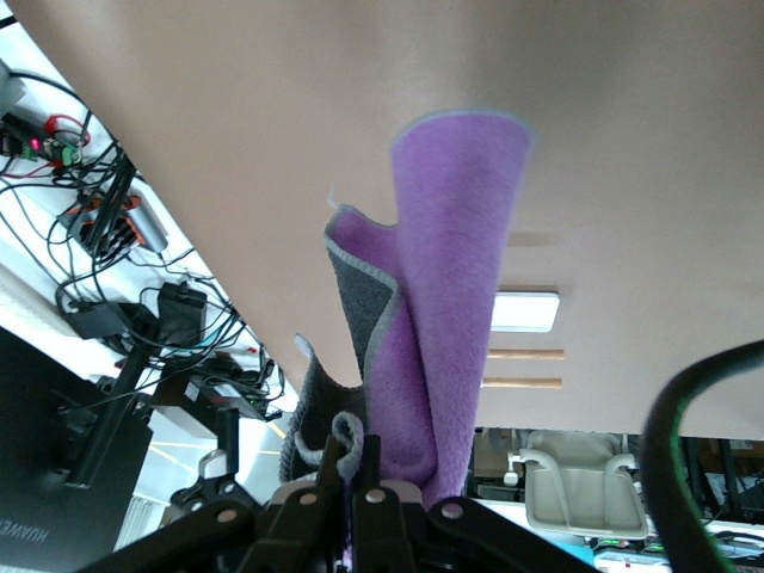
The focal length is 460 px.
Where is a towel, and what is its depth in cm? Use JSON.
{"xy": [418, 279], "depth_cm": 19.0}
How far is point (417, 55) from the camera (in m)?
0.414
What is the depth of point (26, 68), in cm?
49.7
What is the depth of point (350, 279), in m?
0.199
